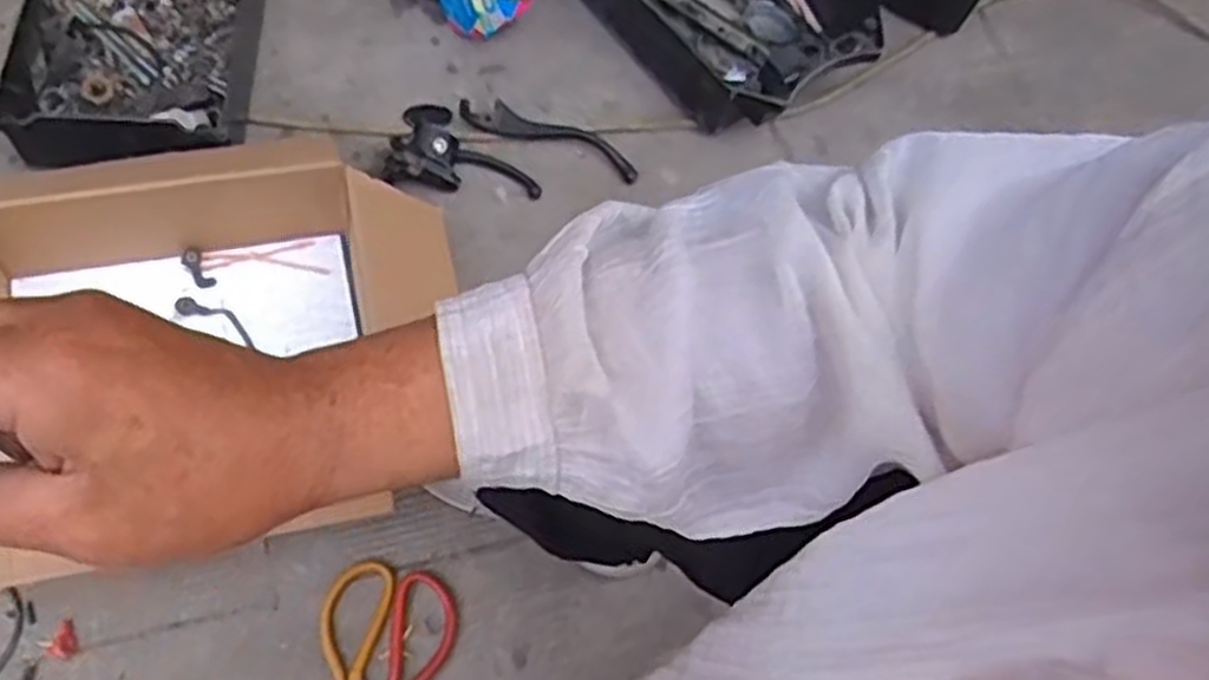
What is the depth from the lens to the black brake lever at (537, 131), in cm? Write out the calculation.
Edge pixels: (458, 104), (634, 168)
Real size parallel to the image plane: about 19.2 cm
Size in pixels = sqrt((634 - 458)^2 + (168 - 104)^2) = 187 px
Focal length: about 940 px
Distance from the camera = focal length * real size / size in pixels = 940 * 19.2 / 187 = 96.5 cm
